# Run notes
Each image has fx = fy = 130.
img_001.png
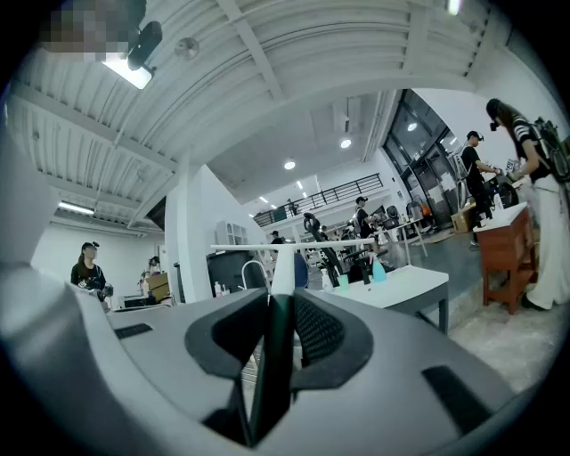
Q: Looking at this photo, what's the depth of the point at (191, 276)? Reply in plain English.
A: The point at (191, 276) sits about 1.17 m away.
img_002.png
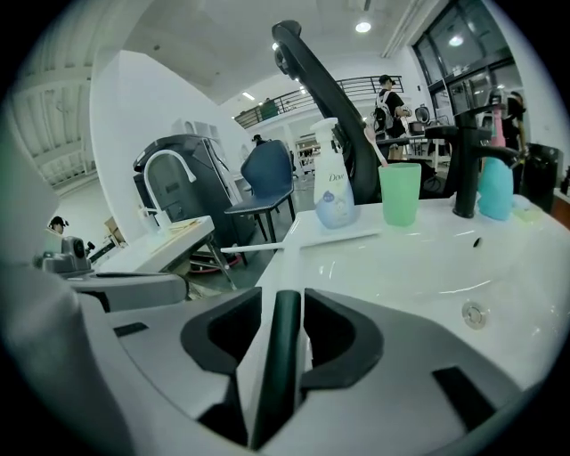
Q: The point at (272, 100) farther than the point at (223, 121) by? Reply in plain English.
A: Just about 1.49 m.
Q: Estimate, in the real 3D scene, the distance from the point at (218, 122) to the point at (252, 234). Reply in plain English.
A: Looks like 2.79 m.
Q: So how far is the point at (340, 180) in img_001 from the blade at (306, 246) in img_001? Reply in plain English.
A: Roughly 7.01 m in a straight line.
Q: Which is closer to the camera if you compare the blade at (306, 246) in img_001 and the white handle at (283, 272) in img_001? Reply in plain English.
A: Going with the white handle.
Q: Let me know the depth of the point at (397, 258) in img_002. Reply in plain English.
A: 0.13 m.
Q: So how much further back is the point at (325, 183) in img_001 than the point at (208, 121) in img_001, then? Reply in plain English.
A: The gap is 5.09 m.
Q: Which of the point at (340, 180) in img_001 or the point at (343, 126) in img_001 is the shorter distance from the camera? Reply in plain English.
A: The point at (343, 126) in img_001 is closer.
